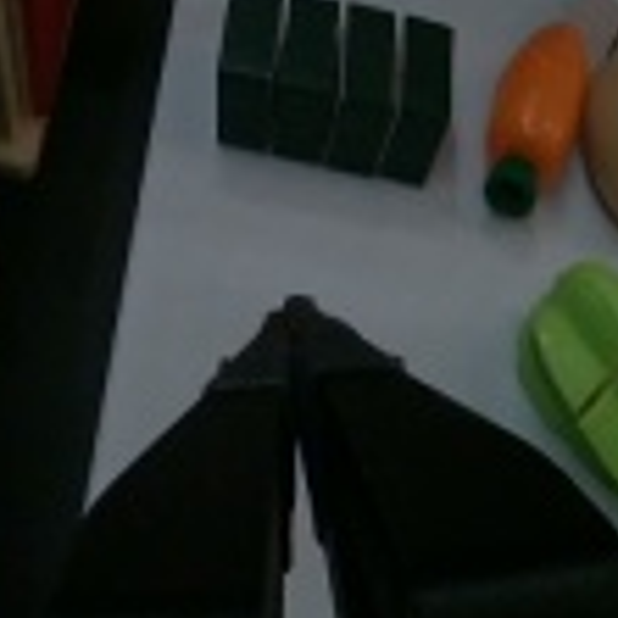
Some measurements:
What distance is the spot at column 236, row 253 from the camera at? Answer in millimeters.
Answer:
It's roughly 321 millimetres from the lens.
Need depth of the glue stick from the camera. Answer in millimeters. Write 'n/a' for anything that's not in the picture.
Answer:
n/a
What's the spatial distance between the spot at column 320, row 180 and the spot at column 275, row 253? Answer in millimeters.
Answer:
My estimate is 31 millimetres.
Find a carrot and give the pixel. Write 'n/a' for anything that's not in the picture.
Answer:
column 537, row 108
